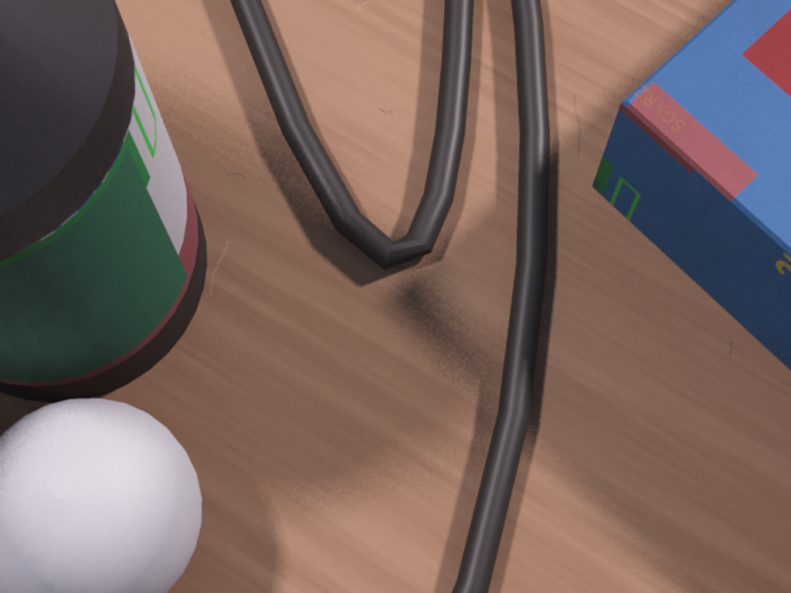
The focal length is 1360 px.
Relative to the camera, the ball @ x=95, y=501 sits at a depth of 24.4 cm.
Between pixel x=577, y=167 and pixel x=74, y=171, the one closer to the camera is pixel x=74, y=171.
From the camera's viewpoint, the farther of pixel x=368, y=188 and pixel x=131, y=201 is pixel x=368, y=188.
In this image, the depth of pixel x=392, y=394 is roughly 29.5 cm.
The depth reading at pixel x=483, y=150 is 31.2 cm.
